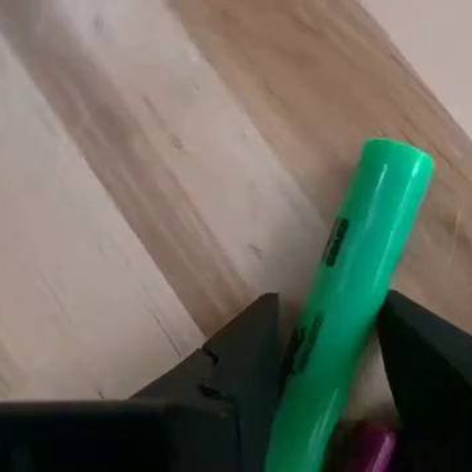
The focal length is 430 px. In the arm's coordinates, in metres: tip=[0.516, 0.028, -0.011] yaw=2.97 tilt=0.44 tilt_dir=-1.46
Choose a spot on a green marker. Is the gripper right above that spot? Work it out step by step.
Green marker: pixel (354, 283)
Spot straight below the gripper: (335, 309)
Error right in the image ≈ 0.006 m
Error up in the image ≈ 0.008 m
Image right, in the arm's axes = (cos(yaw), sin(yaw)) = (cos(2.97), sin(2.97)) = (-0.985, 0.171)
Image up, in the arm's axes = (-sin(yaw), cos(yaw)) = (-0.171, -0.985)
Move = error right * image right + error up * image up = 0.006 * (-0.985, 0.171) + 0.008 * (-0.171, -0.985) = (-0.007, -0.007) m
Goal = tip + move = (0.516, 0.028) + (-0.007, -0.007) = (0.509, 0.021) m
Distance to move = sqrt((-0.007)^2 + (-0.007)^2) = 0.010 m
Lined up (within 0.02 m)? 0.010 < 0.02, so yes
